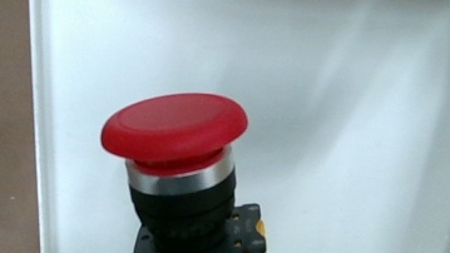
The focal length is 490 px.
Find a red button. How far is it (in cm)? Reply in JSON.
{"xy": [178, 133], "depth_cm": 12.0}
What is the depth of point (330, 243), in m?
0.239
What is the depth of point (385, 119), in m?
0.216
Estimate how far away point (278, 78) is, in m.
0.207
